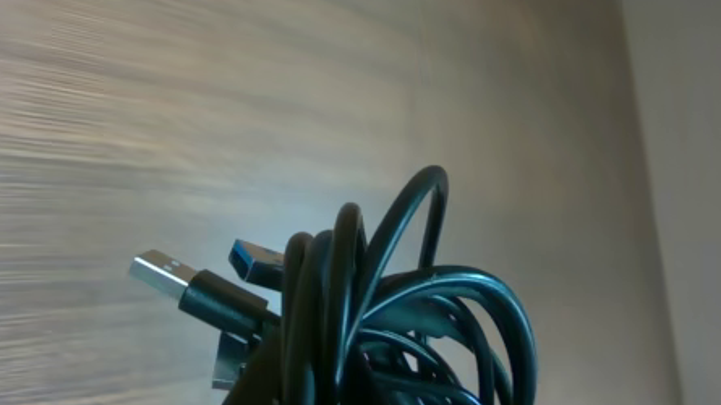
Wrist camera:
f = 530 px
What's the camera's distance to pixel (0, 0) in millimetres?
approximately 251 millimeters
What's the camera's distance to pixel (221, 70) in millimetres?
approximately 341 millimeters
What's the camera's distance to pixel (135, 336) in millimetres?
approximately 284 millimeters
What's the camera's distance to pixel (360, 44) in millimetres?
approximately 439 millimeters
What's the camera's distance to pixel (386, 98) in millimetres?
approximately 454 millimeters
What's the camera's distance to pixel (472, 41) in millimetres?
approximately 561 millimeters
How far into the scene is pixel (676, 334), counting from the camera in millimetres?
approximately 849 millimeters
